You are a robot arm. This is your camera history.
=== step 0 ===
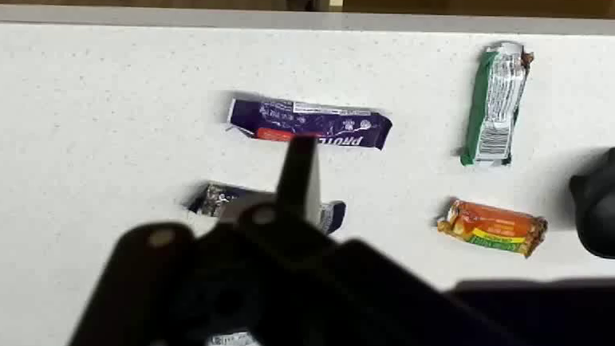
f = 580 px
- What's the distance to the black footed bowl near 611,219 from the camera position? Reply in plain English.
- The black footed bowl near 611,219 is at a depth of 0.604 meters.
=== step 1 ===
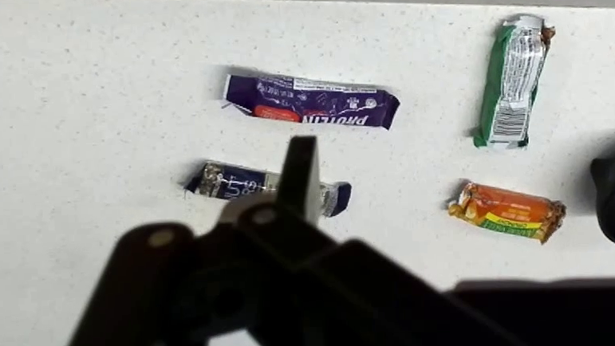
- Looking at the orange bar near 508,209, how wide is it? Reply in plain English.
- To grasp the orange bar near 508,209, the gripper must open about 0.044 meters.
